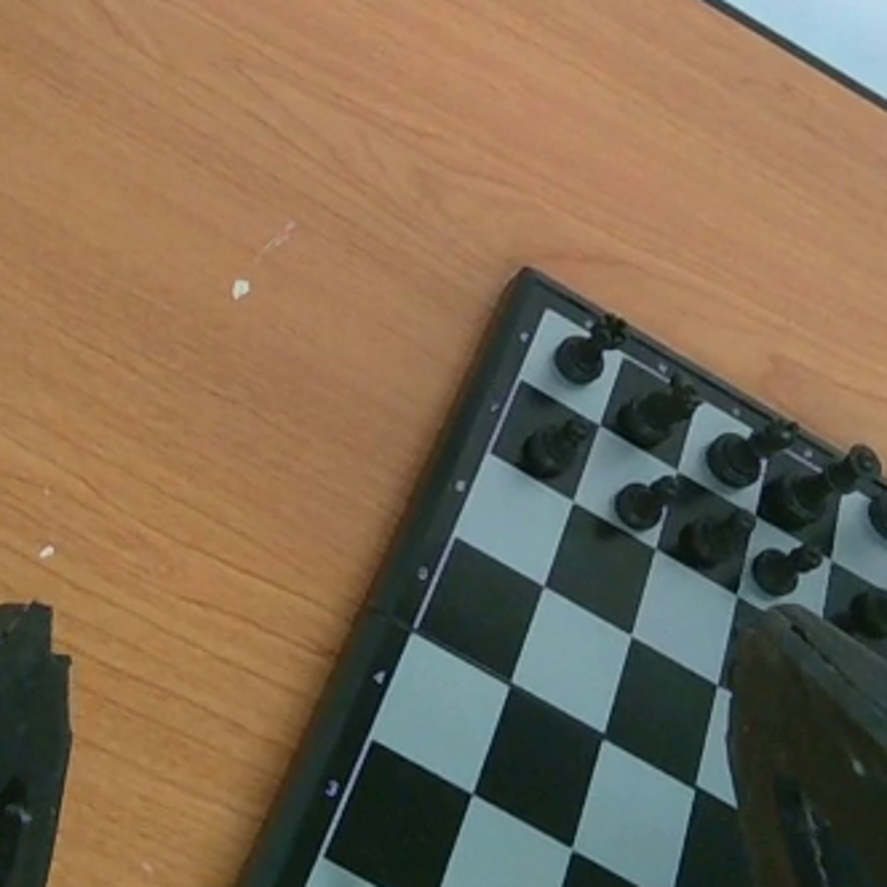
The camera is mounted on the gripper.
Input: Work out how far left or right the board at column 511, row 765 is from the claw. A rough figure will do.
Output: Best guess: 3 cm right.
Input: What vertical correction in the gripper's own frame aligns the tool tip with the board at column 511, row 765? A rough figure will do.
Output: The gripper should go 17 cm down.
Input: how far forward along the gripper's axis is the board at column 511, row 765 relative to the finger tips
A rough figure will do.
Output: I'd say 14 cm.
